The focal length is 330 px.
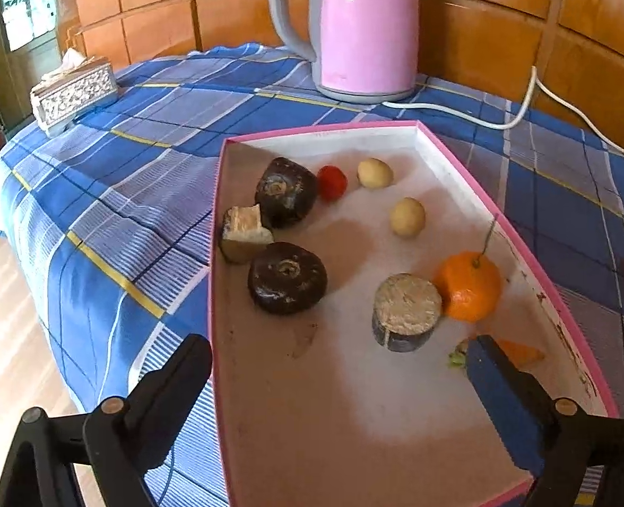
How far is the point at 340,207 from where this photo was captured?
0.245 metres

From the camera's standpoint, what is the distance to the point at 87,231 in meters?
0.247

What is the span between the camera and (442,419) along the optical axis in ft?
0.455

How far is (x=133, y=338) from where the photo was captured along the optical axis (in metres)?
0.184

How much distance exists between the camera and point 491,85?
432mm

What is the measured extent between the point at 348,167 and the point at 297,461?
0.756 feet

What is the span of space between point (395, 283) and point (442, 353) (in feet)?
0.161

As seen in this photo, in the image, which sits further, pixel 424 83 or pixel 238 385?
pixel 424 83

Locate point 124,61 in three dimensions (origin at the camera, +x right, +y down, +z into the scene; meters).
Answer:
(-0.657, -0.641, 0.838)

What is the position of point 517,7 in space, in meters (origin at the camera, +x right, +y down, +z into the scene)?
(0.307, -0.378, 0.316)

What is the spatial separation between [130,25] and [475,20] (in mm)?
969

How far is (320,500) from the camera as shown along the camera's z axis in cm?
11.8

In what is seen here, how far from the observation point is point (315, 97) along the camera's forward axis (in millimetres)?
396

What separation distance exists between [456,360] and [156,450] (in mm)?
136

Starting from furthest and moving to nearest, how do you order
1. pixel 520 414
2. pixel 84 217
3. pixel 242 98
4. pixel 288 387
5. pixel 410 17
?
pixel 242 98 > pixel 410 17 > pixel 84 217 > pixel 288 387 > pixel 520 414

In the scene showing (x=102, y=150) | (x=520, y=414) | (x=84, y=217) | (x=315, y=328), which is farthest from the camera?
(x=102, y=150)

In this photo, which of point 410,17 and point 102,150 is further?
point 102,150

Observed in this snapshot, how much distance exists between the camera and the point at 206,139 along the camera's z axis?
344 millimetres

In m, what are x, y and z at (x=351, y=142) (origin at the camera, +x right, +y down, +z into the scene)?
(0.036, -0.103, 0.289)

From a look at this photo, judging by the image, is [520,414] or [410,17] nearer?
[520,414]

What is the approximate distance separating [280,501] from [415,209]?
19.1 centimetres

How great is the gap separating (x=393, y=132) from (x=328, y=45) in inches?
6.39

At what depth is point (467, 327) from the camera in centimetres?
17.2
